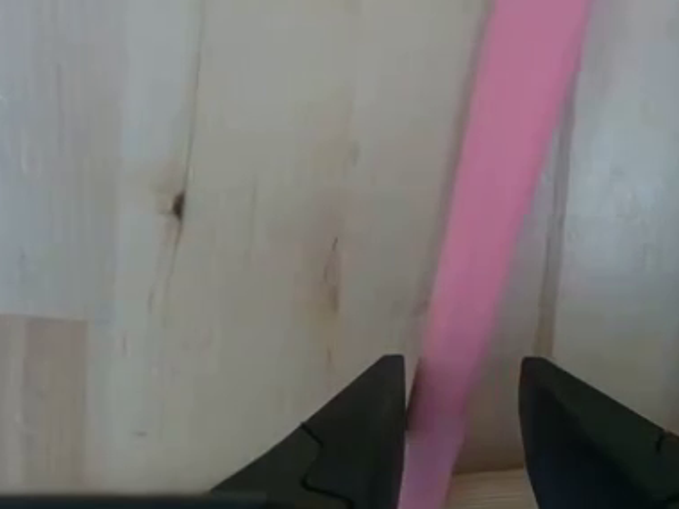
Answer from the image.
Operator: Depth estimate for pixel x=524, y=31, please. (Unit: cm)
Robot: 10.9 cm
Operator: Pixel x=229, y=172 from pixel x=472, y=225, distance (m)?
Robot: 0.050 m
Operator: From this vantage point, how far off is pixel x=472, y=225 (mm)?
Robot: 112 mm
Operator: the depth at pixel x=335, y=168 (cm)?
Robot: 11.7 cm
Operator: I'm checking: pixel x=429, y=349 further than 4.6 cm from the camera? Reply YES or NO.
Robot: YES
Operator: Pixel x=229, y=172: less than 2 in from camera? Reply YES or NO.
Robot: NO
